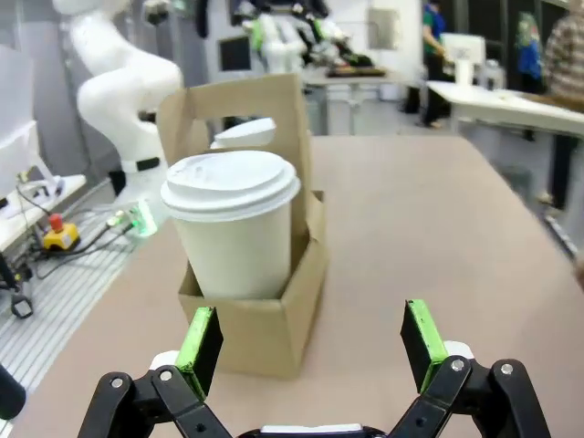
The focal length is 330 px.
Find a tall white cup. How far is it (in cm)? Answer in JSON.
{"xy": [228, 200], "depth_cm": 17.7}
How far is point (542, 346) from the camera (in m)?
0.239
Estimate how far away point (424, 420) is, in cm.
7.0
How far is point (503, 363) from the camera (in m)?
0.083
